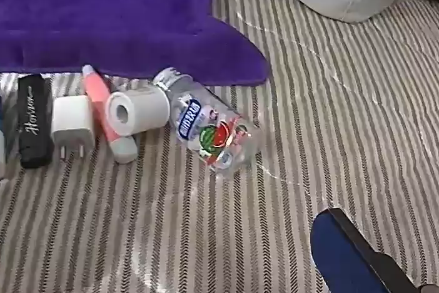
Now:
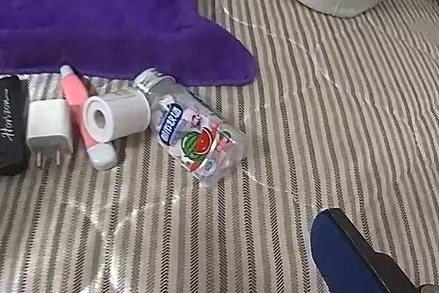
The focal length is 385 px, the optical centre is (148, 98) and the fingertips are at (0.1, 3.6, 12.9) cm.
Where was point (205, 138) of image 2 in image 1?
[222, 132]
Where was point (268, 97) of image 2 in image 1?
[280, 96]
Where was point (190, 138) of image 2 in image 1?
[208, 132]
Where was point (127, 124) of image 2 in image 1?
[148, 119]
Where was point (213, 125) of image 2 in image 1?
[230, 119]
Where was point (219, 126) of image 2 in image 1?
[235, 121]
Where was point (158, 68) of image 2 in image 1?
[176, 67]
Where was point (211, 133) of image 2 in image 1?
[228, 127]
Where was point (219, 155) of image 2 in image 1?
[235, 149]
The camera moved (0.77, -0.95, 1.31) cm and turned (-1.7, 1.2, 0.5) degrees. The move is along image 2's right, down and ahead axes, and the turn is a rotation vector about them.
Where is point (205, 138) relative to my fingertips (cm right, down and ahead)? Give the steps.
Same point in image 1: (222, 132)
Lens distortion: small
Without the rotation = (222, 132) rotated by (1.7, -1.2, -0.5) degrees = (214, 120)
Disparity in y = 120 − 138 = -18 px
Pixels from centre = 120 − 98 = 22 px
Depth = (focal length × move down − pixels from centre × move ahead) ÷ disparity = (385 × (-0.95) − 22 × 1.31) ÷ (-18) = (-365.75 − 28.82) ÷ (-18) = -394.57 ÷ (-18) = 21.9 cm
Right of the camera = (x − centre x) × depth ÷ focal length = (205 − 148) × 21.9 ÷ 385 = 3.2 cm
Down from the camera = (y − centre y) × depth ÷ focal length = (138 − 98) × 21.9 ÷ 385 = 2.3 cm
From the fingertips = (right, down, depth) − fingertips = (3.2, 2.3, 21.9) − (0.1, 3.6, 12.9) = (3.1, -1.3, 9.0) cm
Between the fingers? no
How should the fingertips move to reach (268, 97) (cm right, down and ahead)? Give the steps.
Same point in image 1: (280, 96)
Lens distortion: small
Without the rotation = (280, 96) rotated by (1.7, -1.2, -0.5) degrees = (271, 84)
Disparity in y = 84 − 97 = -13 px
Pixels from centre = 84 − 98 = -14 px
Depth = (focal length × move down − pixels from centre × move ahead) ÷ disparity = (385 × (-0.95) − (-14) × 1.31) ÷ (-13) = (-365.75 − (-18.34)) ÷ (-13) = -347.41 ÷ (-13) = 26.7 cm
Right of the camera ≈ 8.7 cm
Down from the camera ≈ -0.1 cm
From the fingertips = (right, down, depth) − fingertips = (8.7, -0.1, 26.7) − (0.1, 3.6, 12.9) = (8.6, -3.7, 13.8) cm
Between the fingers? no
